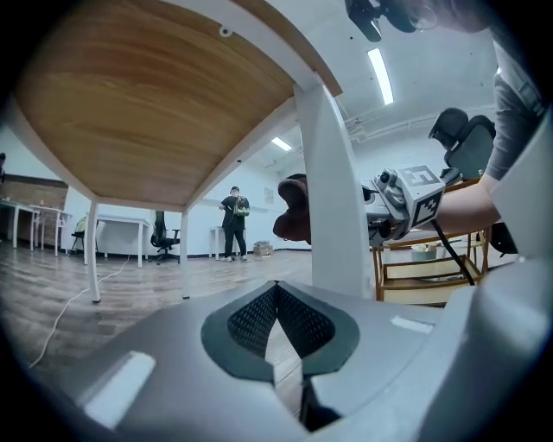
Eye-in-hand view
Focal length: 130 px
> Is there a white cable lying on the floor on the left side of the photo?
Yes, a white cable runs along the floor on the left.
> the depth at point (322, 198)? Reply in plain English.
It's about 0.13 metres away.
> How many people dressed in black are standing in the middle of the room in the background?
One person
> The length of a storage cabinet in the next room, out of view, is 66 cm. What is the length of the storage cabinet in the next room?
66 cm
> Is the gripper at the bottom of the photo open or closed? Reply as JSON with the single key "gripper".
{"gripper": "open"}
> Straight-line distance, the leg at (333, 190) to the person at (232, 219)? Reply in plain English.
Straight line: 2.65 metres.
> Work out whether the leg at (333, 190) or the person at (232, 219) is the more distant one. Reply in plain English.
The person is more distant.
